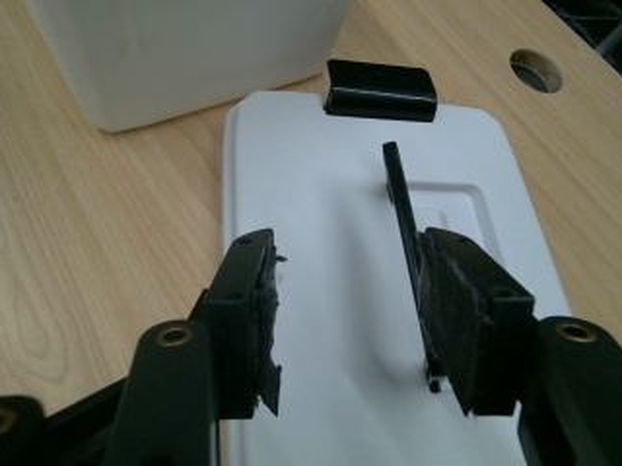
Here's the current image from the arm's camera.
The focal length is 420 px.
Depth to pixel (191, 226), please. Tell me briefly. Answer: Looks like 224 mm.
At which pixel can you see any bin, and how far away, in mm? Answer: (185, 47), 206 mm
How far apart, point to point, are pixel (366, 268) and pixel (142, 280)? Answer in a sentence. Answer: That's roughly 110 mm.
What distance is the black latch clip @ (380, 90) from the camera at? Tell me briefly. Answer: About 239 mm.
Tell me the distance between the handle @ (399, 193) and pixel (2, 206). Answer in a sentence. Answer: My estimate is 196 mm.
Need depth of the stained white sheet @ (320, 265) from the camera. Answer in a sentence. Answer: I can't find the stained white sheet in this picture.
